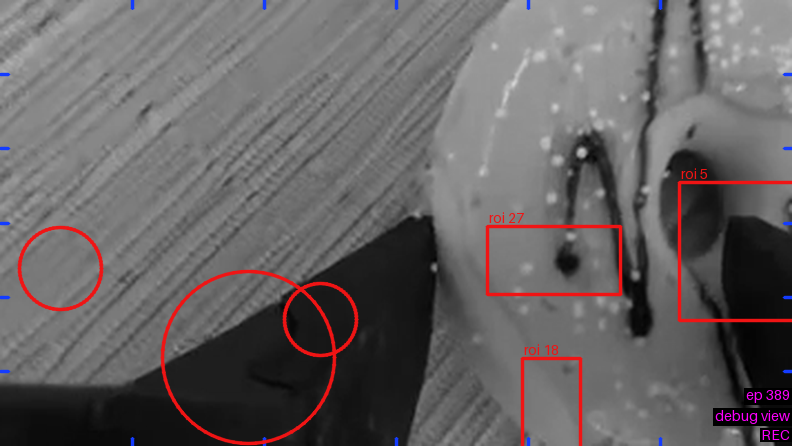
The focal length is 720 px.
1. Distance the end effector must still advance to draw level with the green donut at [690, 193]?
0.6cm
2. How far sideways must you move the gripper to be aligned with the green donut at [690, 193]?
2.0cm to the right
